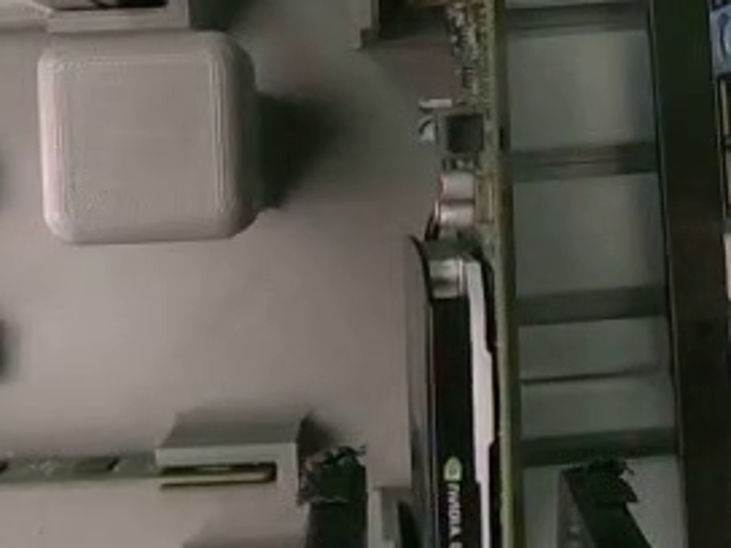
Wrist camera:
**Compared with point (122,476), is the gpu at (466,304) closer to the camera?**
Yep.

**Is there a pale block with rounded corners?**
Yes, at the upper left.

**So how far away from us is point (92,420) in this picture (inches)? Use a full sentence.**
The photo places point (92,420) at a depth of 11.6 inches.

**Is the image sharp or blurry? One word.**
Blurry

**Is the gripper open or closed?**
The gripper looks open, with its dark fingers spread apart.

